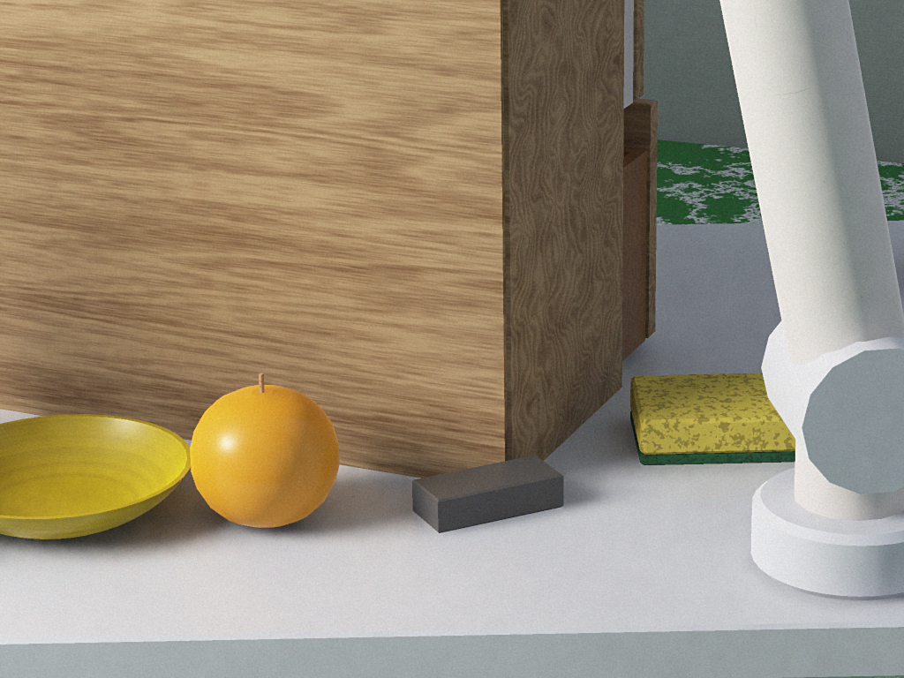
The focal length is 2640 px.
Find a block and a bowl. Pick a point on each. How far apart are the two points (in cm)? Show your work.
Block: pixel (487, 493), depth ≈ 137.6 cm
Bowl: pixel (84, 473), depth ≈ 144.1 cm
Gap across the image ≈ 21.9 cm
Depth gap = 144.1 − 137.6 = 6.5 cm
Distance = √(gap across the image² + depth gap²) = √(21.9² + 6.5²) = 22.8 cm
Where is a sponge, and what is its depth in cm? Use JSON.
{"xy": [707, 420], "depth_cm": 144.3}
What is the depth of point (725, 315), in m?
1.678
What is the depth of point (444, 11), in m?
1.343
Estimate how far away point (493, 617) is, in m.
1.278
